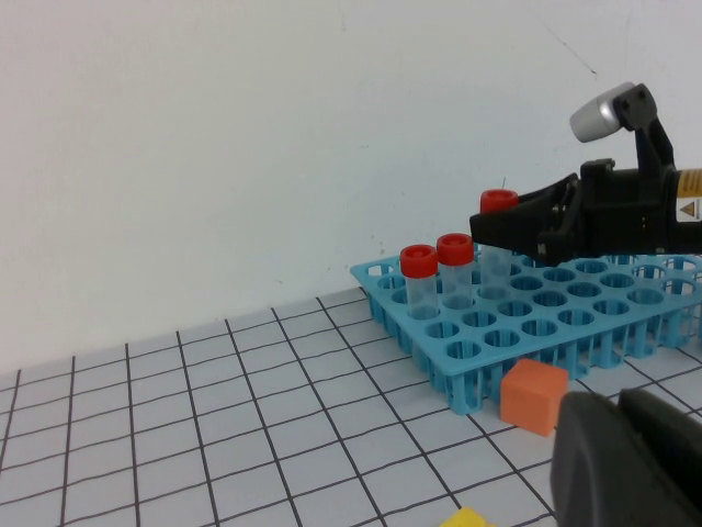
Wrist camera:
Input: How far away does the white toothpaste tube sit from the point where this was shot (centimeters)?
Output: I don't see any white toothpaste tube in this image.
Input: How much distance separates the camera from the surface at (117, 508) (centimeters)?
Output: 44.2 cm
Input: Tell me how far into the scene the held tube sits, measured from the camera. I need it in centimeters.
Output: 54.5 cm
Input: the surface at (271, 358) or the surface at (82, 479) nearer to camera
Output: the surface at (82, 479)
